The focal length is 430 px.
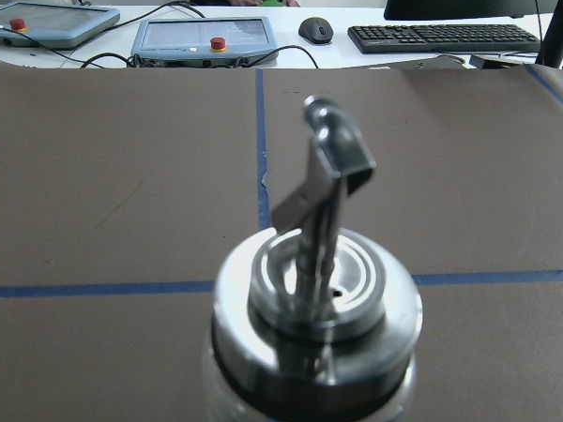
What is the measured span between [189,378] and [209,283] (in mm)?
74

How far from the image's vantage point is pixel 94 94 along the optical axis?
54.7 cm

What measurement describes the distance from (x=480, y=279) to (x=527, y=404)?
0.319 feet

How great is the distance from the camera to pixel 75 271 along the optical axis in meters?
0.325

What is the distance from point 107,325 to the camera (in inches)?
11.40

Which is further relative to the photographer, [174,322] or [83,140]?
[83,140]

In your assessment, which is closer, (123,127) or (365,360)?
(365,360)

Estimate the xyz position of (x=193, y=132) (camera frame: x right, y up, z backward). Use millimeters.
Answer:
(-98, 88, -483)

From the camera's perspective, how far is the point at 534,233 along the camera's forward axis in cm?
37.6

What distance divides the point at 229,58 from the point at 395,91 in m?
0.403

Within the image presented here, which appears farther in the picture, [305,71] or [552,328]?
[305,71]

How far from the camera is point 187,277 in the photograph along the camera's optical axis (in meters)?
0.324

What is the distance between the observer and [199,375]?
265mm

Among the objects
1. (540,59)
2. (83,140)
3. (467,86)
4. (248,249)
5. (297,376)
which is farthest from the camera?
(540,59)

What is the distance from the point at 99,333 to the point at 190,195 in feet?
0.499

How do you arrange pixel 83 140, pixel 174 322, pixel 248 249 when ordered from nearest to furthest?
1. pixel 248 249
2. pixel 174 322
3. pixel 83 140

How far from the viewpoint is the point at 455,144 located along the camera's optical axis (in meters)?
0.483

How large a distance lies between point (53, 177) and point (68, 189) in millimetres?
29

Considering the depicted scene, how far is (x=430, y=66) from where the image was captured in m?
0.743

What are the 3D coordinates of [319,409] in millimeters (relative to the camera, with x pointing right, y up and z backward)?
(11, -55, -121)

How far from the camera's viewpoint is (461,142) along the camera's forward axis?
48.9 centimetres

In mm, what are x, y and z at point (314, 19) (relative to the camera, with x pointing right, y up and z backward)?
(79, 457, -1026)

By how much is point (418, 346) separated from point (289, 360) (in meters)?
0.194
